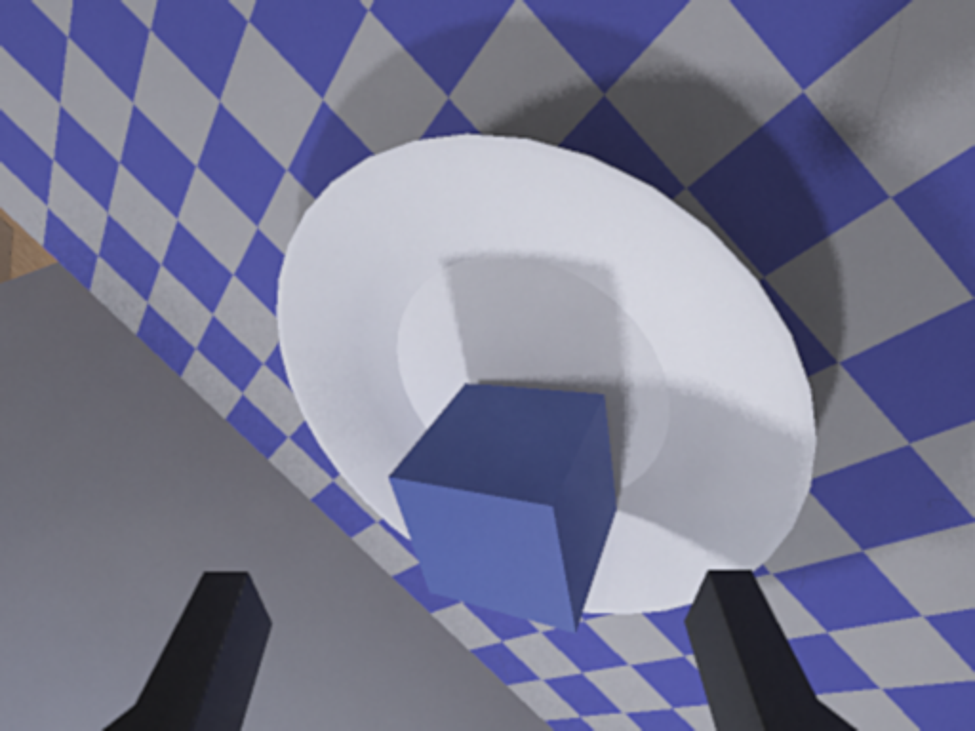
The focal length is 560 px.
State whether the plate located at (553, 313) appears left or right of the gripper.
Right
How far apart sideways are the gripper tips and the cube located at (511, 499), and in what direction? (in metres)
Right 0.009 m
Could you estimate how far pixel (477, 18) is from the fingertips of the gripper? (in metres)
Approx. 0.145 m
Project the fingertip-to-cube located at (511, 499) vector onto the approach axis: how long is it? (in metres)
Approx. 0.039 m
Sighting down the gripper, is pixel (528, 84) within 0.04 m of that line? Reply YES or NO.
NO
what is distance of the plate located at (553, 313) to the camera
(in metres)
Approx. 0.183 m
How far does pixel (355, 242) sit from the gripper fingertips? (in metres)
Approx. 0.123 m
